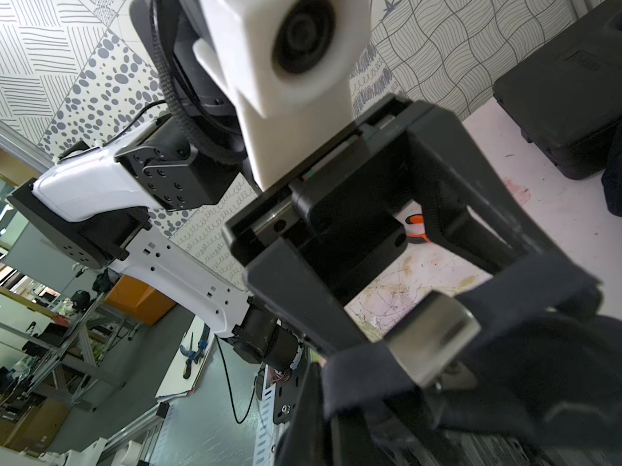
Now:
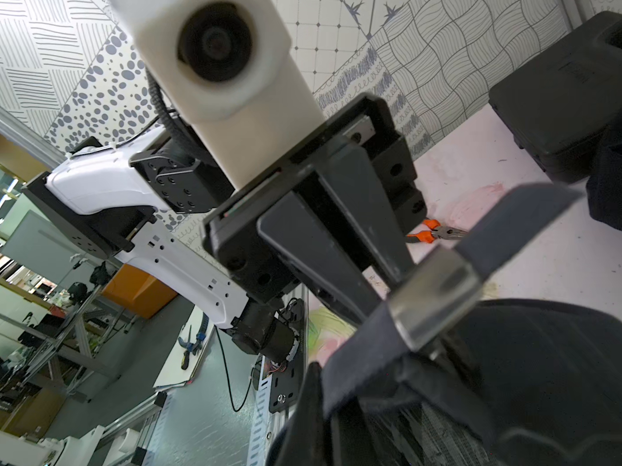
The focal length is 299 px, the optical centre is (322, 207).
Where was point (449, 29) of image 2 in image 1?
[450, 22]
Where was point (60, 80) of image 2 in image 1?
[52, 86]
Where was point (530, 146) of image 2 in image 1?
[540, 139]
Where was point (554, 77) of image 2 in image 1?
[562, 67]
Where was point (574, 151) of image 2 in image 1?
[587, 143]
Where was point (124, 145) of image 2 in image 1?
[110, 143]
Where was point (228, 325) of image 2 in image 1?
[228, 334]
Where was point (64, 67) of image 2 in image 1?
[56, 72]
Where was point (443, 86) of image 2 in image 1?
[445, 81]
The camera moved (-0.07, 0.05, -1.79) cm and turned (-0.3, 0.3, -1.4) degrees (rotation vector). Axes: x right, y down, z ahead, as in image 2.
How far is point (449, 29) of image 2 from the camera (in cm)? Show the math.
In image 1: (450, 22)
Lens distortion: small, but non-square pixels can throw off triangulation
Depth by eye ≈ 59.9 cm
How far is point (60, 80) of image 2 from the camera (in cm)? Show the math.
In image 1: (52, 86)
Lens distortion: small, but non-square pixels can throw off triangulation
Depth by eye ≈ 62.0 cm
